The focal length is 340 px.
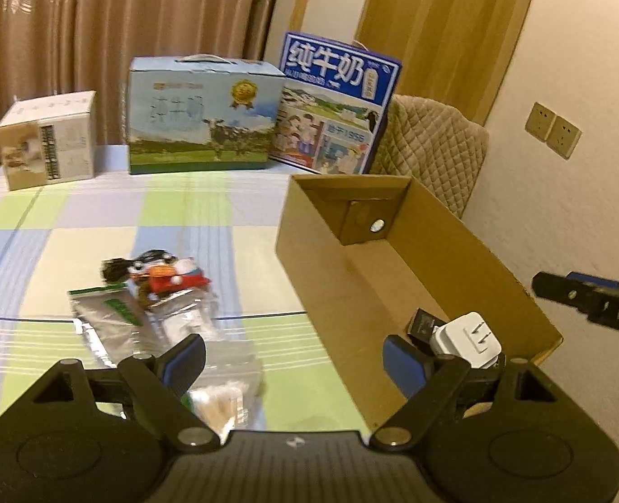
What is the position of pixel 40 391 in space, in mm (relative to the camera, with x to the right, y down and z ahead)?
(-70, 36, 61)

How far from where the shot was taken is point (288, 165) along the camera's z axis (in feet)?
2.30

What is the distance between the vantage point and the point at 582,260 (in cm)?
62.4

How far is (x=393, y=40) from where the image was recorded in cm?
63.7

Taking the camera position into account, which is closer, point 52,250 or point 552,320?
point 52,250

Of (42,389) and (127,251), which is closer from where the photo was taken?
(42,389)

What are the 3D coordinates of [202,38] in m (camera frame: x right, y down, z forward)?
(-0.431, -0.882, 1.141)

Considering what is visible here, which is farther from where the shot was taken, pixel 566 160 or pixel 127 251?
pixel 566 160

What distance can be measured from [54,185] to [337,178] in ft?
1.62

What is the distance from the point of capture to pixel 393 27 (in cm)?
61.4

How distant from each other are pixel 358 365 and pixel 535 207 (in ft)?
2.44

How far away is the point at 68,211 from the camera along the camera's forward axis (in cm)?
43.7

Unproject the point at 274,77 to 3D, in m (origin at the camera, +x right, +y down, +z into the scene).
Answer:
(-0.059, -0.304, 0.530)

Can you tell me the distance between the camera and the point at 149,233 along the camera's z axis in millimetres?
452

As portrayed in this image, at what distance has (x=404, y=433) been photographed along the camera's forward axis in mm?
60

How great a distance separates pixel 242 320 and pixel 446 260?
0.30 m

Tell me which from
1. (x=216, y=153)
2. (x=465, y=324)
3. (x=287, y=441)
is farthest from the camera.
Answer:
(x=216, y=153)

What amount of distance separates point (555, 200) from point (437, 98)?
40.8 centimetres

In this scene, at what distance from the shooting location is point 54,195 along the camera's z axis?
0.45 metres

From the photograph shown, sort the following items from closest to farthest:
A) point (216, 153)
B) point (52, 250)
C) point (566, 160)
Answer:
point (52, 250) → point (216, 153) → point (566, 160)

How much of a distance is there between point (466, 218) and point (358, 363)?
0.84m

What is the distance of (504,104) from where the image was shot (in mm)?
800

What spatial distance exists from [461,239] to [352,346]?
226 millimetres
